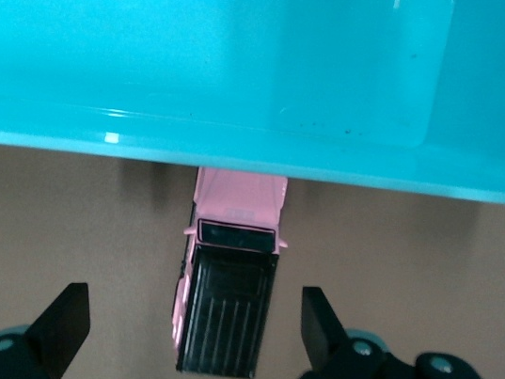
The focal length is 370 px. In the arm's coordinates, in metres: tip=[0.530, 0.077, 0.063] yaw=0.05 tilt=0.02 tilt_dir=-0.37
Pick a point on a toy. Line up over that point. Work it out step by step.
Toy: pixel (229, 300)
Where the gripper would land: (199, 282)
Error right in the picture: about 0.015 m
Error up in the picture: about -0.010 m
Picture right, in the arm's axes = (cos(yaw), sin(yaw)) = (cos(0.05), sin(0.05)) = (0.999, 0.050)
Picture up, in the arm's axes = (-sin(yaw), cos(yaw)) = (-0.050, 0.999)
Move = error right * picture right + error up * picture up = 0.015 * (0.999, 0.050) + (-0.010) * (-0.050, 0.999) = (0.015, -0.009) m
Goal = tip + move = (0.530, 0.077) + (0.015, -0.009) = (0.545, 0.068) m
Distance to move = sqrt(0.015^2 + (-0.009)^2) = 0.017 m
Lined up to begin with (within 0.02 m)? 0.017 < 0.02, so yes
